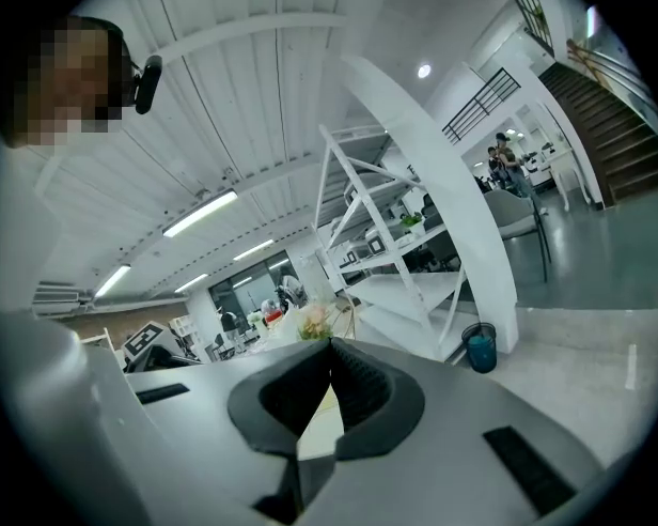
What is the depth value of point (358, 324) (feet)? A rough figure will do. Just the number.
9

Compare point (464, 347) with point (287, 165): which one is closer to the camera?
point (464, 347)

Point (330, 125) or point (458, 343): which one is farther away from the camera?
point (330, 125)

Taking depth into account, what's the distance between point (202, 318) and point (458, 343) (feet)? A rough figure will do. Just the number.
22

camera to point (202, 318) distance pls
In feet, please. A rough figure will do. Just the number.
15

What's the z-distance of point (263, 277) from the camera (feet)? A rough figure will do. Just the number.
16

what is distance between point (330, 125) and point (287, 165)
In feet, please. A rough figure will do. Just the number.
3

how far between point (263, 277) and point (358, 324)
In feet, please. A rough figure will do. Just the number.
12

